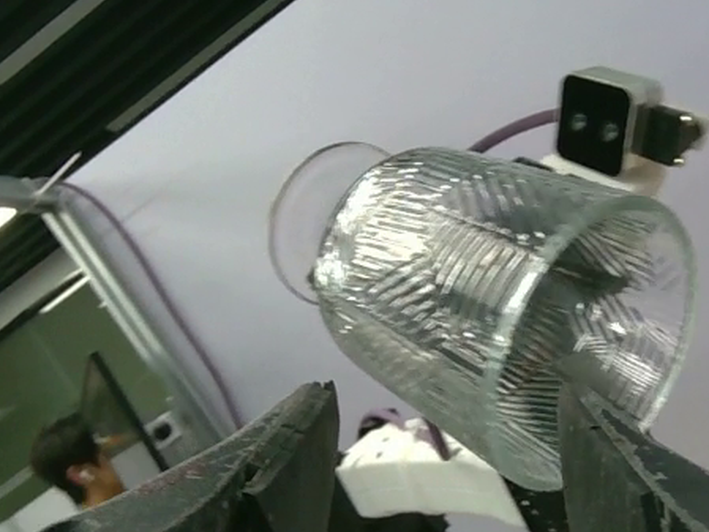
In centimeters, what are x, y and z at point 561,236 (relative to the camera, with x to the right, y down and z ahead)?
(4.0, -0.6, 12.9)

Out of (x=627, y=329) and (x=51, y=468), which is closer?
(x=627, y=329)

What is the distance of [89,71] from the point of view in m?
2.706

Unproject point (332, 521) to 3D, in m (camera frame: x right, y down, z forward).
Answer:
(-0.016, 0.204, 0.543)

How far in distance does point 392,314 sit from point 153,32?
278.8 centimetres

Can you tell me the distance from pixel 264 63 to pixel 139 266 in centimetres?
30.8

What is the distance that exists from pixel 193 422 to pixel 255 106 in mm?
409

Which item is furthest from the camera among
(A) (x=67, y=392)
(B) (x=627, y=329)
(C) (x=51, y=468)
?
(A) (x=67, y=392)

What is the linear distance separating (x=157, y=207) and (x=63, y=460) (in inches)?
47.41

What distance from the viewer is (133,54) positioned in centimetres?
275.9

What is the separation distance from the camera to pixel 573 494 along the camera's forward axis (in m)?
0.117

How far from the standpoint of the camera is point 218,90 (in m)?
0.912

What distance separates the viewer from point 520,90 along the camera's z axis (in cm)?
81.9

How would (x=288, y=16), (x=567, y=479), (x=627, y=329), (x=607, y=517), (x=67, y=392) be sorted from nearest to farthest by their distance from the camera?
(x=607, y=517)
(x=567, y=479)
(x=627, y=329)
(x=288, y=16)
(x=67, y=392)

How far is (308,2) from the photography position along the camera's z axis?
879mm

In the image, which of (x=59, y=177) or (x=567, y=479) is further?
(x=59, y=177)

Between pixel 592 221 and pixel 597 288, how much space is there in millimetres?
23

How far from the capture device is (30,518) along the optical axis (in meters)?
3.843

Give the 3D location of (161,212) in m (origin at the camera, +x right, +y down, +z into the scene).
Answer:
(-0.243, -0.068, 0.936)

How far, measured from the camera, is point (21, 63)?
2480 mm

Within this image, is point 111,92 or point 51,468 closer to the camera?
point 51,468

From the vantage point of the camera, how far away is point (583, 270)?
0.150 metres

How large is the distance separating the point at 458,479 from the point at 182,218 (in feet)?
1.988
